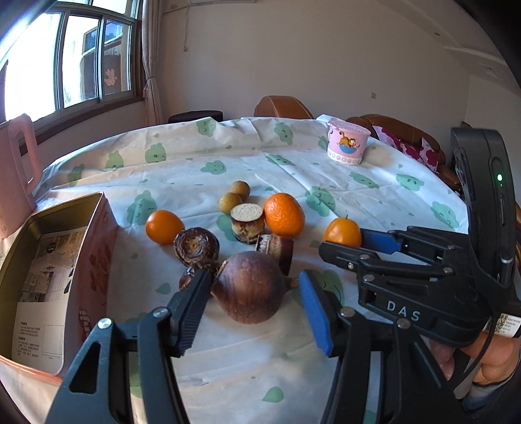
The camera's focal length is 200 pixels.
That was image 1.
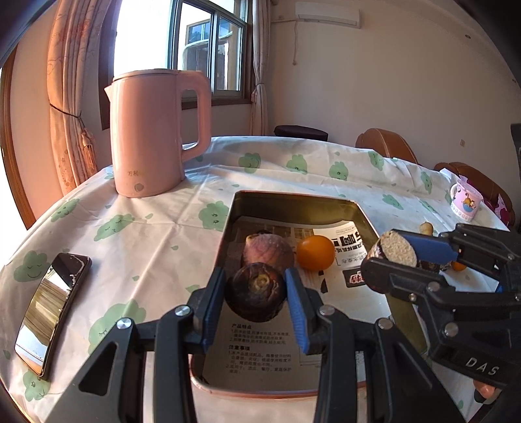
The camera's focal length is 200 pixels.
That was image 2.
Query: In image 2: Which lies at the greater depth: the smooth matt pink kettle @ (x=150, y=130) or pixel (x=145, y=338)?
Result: the smooth matt pink kettle @ (x=150, y=130)
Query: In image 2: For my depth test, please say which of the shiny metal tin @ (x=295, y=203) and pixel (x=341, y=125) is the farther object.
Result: pixel (x=341, y=125)
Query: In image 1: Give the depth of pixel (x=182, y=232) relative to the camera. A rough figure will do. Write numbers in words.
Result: seven inches
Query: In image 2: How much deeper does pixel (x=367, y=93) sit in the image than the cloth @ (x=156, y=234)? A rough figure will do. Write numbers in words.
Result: fifty-nine inches
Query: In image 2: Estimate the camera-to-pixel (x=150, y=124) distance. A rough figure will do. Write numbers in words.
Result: ten inches
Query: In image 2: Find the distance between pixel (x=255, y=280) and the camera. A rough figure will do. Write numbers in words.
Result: four inches
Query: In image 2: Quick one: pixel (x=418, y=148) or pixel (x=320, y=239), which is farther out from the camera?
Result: pixel (x=418, y=148)
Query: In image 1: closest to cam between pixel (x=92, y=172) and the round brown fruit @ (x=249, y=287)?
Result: the round brown fruit @ (x=249, y=287)
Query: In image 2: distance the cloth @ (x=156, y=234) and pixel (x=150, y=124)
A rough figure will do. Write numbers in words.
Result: seven inches
